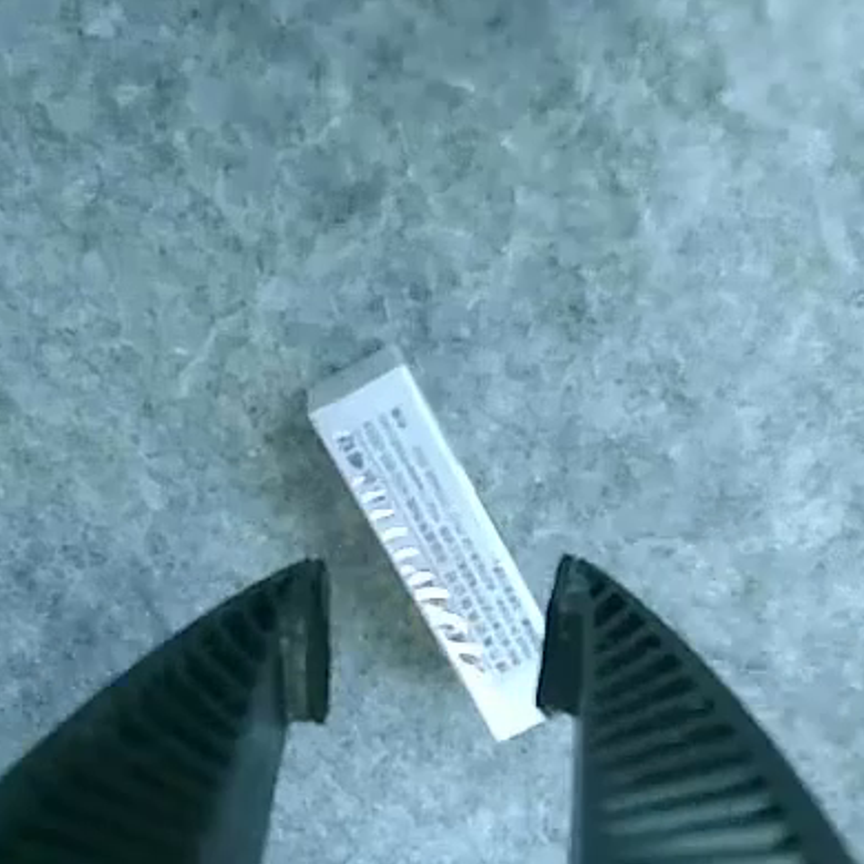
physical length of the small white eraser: 6.1 centimeters
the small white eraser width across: 1.5 centimeters
